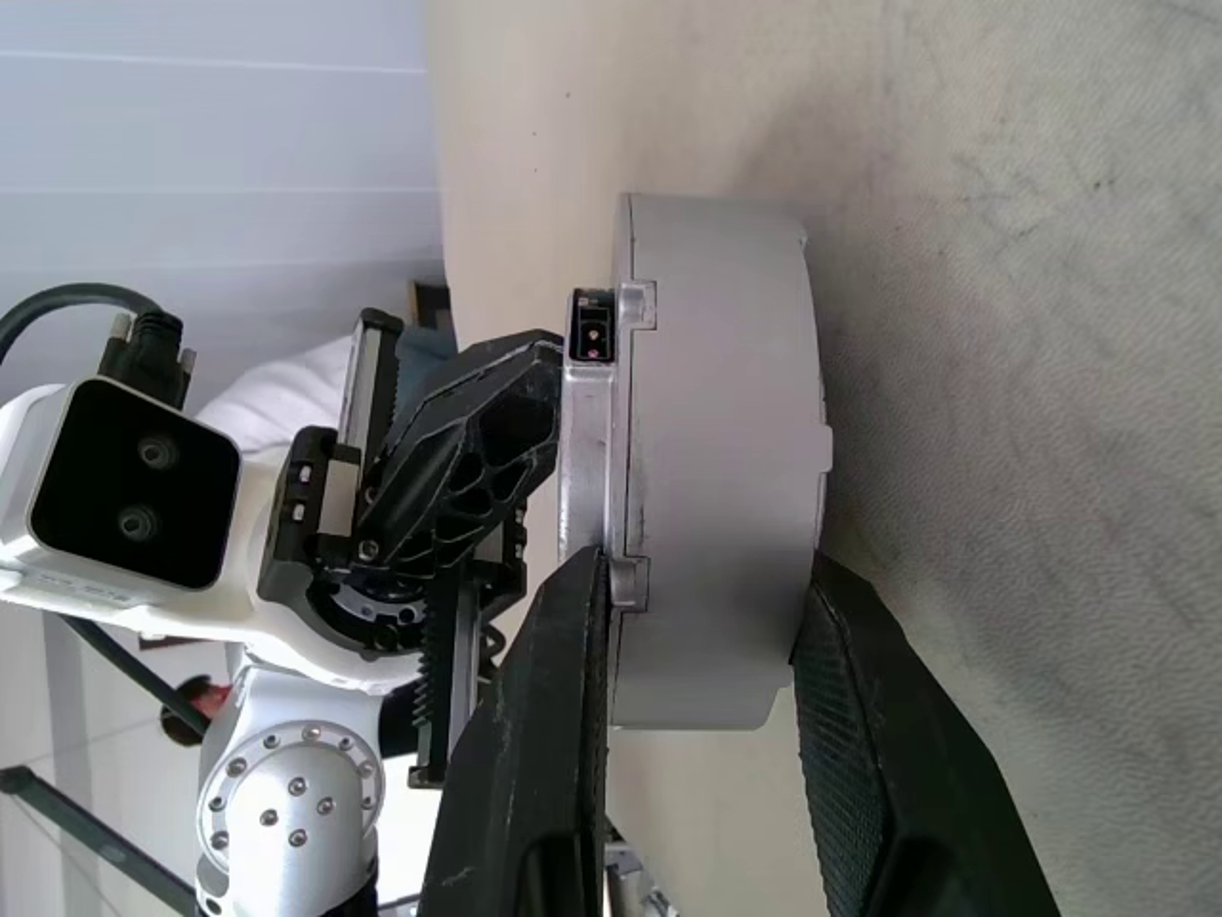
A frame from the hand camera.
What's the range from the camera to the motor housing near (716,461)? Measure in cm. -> 8.4 centimetres.
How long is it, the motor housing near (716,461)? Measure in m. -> 0.073 metres.
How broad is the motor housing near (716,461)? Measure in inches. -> 1.3 inches.
